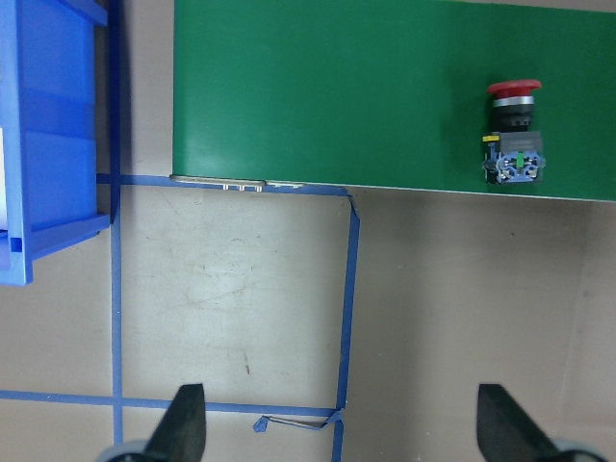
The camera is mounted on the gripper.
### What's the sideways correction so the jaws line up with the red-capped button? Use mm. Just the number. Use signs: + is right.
142

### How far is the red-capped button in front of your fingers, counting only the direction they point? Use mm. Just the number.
207

